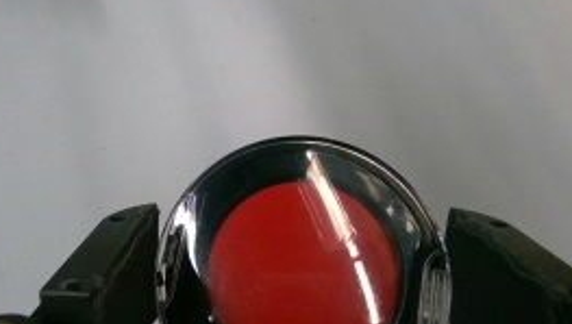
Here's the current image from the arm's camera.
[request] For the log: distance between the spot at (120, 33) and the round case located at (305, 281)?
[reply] 14.8 cm.
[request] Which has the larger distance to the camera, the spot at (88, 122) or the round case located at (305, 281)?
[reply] The spot at (88, 122).
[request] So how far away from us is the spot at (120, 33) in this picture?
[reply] 19.0 cm.
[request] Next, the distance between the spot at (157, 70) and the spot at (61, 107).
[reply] 3.9 cm.
